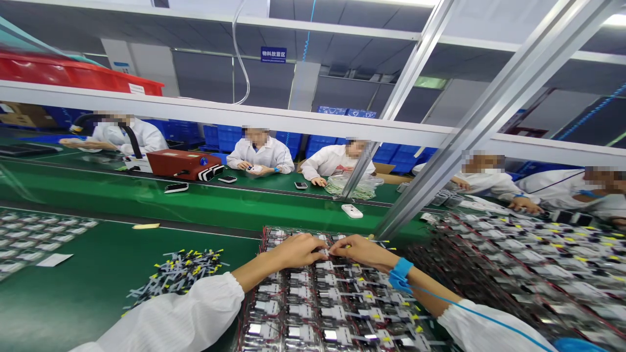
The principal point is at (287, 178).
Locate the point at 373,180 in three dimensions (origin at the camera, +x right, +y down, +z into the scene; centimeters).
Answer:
(47.9, 1.7, 85.3)

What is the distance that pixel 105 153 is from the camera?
4.071 feet

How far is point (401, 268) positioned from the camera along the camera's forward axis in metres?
0.246

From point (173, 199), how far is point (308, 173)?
2.916 ft

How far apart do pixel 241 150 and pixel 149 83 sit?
0.668 m

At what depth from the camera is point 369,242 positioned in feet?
1.040

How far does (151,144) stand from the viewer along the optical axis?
109.4 centimetres

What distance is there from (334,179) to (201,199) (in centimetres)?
80.0

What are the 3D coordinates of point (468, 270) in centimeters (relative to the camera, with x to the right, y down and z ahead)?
(39.5, 26.5, 33.5)

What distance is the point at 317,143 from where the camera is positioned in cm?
326.4

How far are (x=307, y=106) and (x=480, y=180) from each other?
3.764 metres

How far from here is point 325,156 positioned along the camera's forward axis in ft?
3.505

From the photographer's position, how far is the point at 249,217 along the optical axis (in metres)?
0.913

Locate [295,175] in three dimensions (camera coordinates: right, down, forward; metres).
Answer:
(0.063, -0.031, 1.105)

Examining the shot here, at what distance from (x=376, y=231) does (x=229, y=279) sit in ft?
1.422

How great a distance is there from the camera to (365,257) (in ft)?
0.944

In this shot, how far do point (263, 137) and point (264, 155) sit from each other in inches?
6.57

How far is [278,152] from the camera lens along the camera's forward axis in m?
1.107
